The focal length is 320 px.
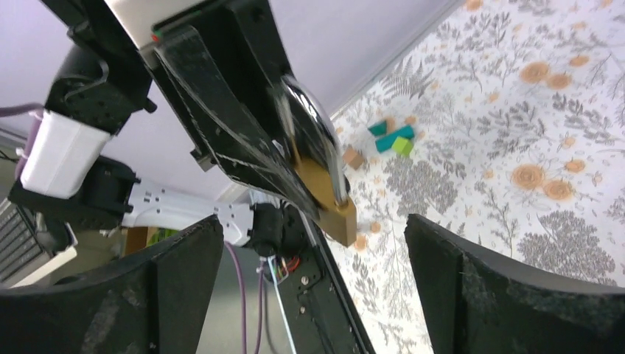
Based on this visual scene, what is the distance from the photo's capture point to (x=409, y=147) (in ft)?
1.945

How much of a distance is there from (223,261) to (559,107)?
755 millimetres

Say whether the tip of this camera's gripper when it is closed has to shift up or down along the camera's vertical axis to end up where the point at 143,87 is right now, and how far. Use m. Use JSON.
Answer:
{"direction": "up", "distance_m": 0.101}

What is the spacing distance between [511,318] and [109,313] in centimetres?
8.7

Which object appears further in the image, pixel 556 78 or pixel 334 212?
pixel 556 78

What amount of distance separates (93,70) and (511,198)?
52.1cm

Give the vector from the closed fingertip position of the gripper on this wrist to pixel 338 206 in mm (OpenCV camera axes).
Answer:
(14, -4, 28)

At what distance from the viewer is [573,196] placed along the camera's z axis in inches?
16.28

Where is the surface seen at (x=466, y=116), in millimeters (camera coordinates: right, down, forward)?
(264, -111, 553)

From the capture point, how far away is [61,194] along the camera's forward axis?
384 mm

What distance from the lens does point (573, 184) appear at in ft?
1.376

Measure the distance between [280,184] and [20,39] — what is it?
0.633 metres

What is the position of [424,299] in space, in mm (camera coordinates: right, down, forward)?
(43, 46, 124)

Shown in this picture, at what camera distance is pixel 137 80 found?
0.275m

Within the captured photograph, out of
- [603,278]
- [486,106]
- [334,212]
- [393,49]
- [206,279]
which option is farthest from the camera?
[393,49]

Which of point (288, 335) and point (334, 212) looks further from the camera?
point (288, 335)

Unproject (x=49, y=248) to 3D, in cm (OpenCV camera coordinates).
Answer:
(-55.1, 14.0, 65.2)

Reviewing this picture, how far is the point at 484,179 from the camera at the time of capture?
49.2 cm

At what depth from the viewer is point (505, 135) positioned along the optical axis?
49.9 cm

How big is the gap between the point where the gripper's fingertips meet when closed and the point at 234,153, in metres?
0.080

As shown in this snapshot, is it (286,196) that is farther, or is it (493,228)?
(493,228)

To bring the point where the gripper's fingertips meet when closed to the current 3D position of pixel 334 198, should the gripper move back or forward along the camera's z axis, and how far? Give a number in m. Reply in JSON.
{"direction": "forward", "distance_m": 0.028}

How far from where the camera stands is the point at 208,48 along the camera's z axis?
0.169 metres

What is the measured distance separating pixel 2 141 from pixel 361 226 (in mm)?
721

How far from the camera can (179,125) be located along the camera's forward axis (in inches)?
28.96

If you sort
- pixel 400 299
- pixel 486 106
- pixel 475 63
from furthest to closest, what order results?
1. pixel 475 63
2. pixel 486 106
3. pixel 400 299

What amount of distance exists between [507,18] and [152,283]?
2.336 ft
